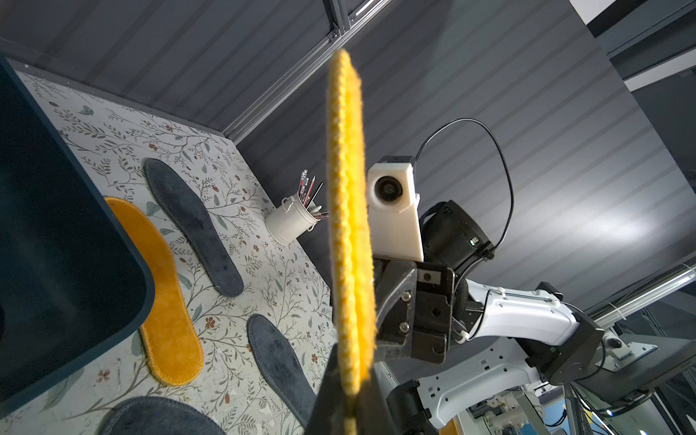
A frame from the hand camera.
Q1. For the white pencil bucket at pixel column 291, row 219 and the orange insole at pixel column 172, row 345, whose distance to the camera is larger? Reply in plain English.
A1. Comparing the orange insole at pixel column 172, row 345 and the white pencil bucket at pixel column 291, row 219, the more distant object is the white pencil bucket.

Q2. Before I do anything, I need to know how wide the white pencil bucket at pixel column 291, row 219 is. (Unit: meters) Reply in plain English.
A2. Side to side, the width of the white pencil bucket at pixel column 291, row 219 is about 0.112 m.

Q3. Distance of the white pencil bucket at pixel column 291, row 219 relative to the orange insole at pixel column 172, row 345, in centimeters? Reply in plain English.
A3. As the crow flies, the orange insole at pixel column 172, row 345 to the white pencil bucket at pixel column 291, row 219 is 36.1 cm.

